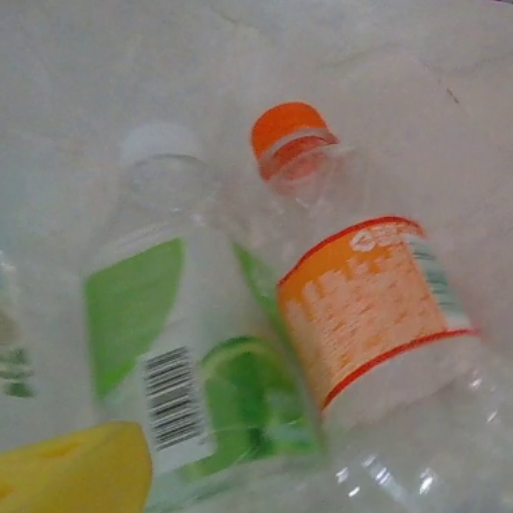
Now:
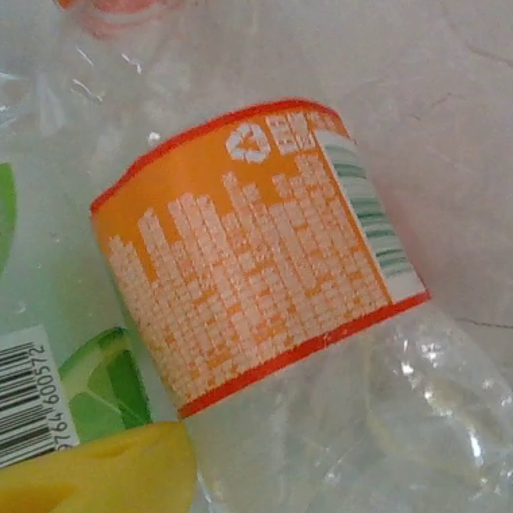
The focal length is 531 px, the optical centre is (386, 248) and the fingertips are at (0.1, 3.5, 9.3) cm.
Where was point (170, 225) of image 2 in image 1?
[320, 288]
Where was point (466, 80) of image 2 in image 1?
out of view
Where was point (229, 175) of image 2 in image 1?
[351, 259]
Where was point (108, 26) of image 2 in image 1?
[289, 187]
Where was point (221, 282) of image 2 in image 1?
[347, 317]
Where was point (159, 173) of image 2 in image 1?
[314, 260]
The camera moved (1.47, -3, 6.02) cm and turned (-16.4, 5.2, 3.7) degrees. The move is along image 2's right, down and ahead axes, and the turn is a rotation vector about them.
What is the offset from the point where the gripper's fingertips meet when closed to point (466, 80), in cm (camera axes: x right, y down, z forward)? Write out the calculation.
Match in image 1: out of view, so can't triangulate
Estimated depth ≈ 13.6 cm
Right of the camera = (x - centre x) · depth / focal length = (466 - 386) · 13.6 / 531 = 2.0 cm
Down from the camera = (y - centre y) · depth / focal length = (80 - 248) · 13.6 / 531 = -4.3 cm
Offset = (right, down, depth) - fingertips = (2.0, -4.3, 13.6) - (0.1, 3.5, 9.3) = (1.9, -7.8, 4.3) cm
Between the fingers? no
